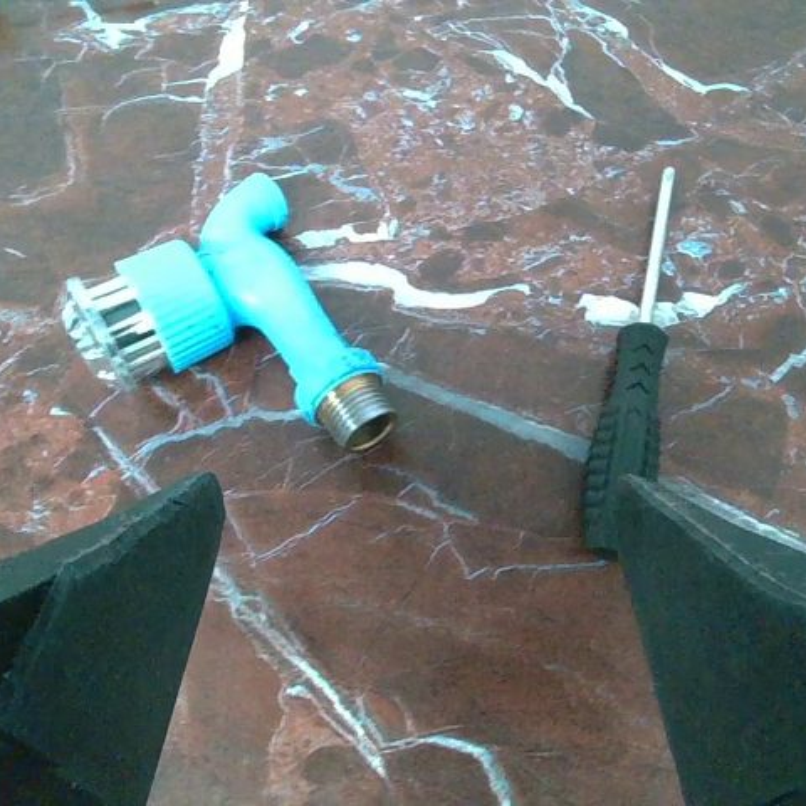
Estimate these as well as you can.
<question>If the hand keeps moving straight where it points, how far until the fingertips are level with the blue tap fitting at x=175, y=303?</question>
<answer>Something like 6.7 centimeters.</answer>
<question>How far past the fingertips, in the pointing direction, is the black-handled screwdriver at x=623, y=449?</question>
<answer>Around 3.2 centimeters forward.</answer>
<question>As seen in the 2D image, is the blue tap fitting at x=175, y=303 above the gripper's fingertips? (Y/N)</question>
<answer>Y.</answer>
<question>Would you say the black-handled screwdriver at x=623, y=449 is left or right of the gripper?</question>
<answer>right</answer>
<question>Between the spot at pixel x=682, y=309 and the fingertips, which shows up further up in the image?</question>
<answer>The spot at pixel x=682, y=309 is further up in the image.</answer>
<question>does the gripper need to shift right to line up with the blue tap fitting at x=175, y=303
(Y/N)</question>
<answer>N.</answer>
